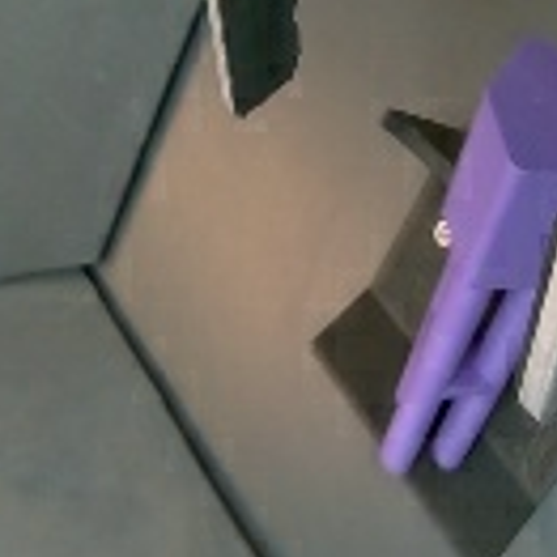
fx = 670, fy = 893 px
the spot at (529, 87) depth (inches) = 7.9
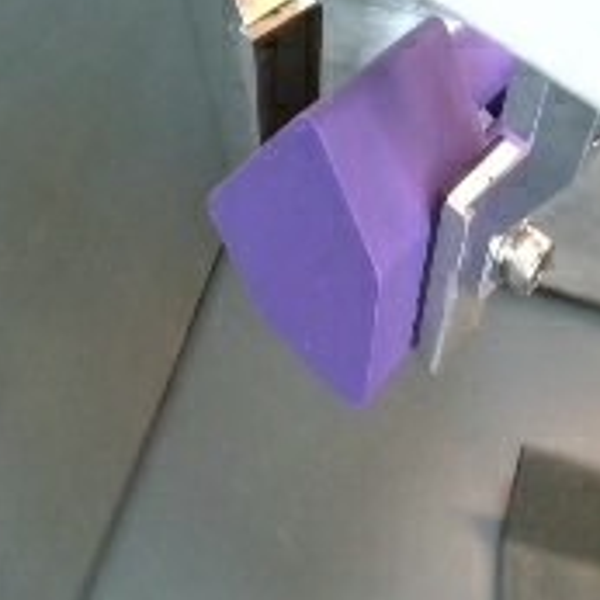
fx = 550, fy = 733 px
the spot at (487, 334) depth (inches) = 14.3
